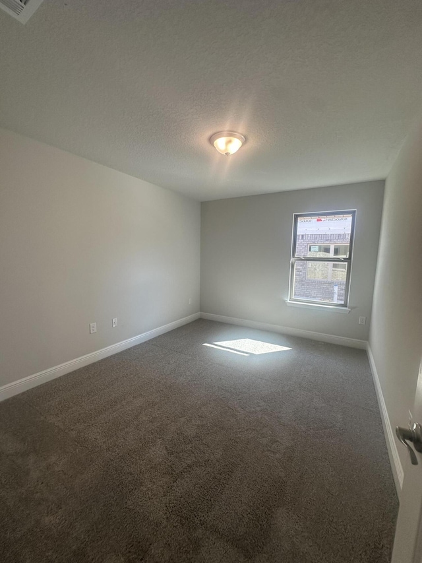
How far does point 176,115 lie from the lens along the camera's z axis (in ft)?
5.74

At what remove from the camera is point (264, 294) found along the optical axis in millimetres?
4164

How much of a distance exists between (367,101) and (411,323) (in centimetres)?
149

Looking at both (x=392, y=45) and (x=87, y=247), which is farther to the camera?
(x=87, y=247)

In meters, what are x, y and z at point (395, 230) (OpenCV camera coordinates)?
(1.70, -0.47, 2.10)

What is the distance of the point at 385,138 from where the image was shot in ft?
6.62

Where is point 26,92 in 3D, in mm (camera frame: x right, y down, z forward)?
(-1244, -1273, 1538)

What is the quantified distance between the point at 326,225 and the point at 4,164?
157 inches

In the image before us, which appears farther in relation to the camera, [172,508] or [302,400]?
[302,400]

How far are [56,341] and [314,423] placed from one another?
2707mm

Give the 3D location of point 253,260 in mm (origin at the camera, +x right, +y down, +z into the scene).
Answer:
(785, -389, 4203)

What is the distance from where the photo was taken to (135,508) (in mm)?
1255

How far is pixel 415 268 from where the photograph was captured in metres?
1.44

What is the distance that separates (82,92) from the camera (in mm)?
1527

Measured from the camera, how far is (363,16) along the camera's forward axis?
3.27 ft

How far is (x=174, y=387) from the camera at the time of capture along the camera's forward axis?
240cm

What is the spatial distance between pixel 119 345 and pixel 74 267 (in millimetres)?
1250

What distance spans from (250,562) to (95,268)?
9.31 ft

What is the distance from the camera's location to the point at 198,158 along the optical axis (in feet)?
8.32

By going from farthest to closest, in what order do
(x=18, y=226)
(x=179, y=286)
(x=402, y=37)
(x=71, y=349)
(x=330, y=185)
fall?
1. (x=179, y=286)
2. (x=330, y=185)
3. (x=71, y=349)
4. (x=18, y=226)
5. (x=402, y=37)

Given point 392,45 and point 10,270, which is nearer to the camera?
point 392,45

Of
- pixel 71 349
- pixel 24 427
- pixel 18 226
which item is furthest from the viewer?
pixel 71 349

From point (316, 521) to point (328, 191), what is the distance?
12.1 feet
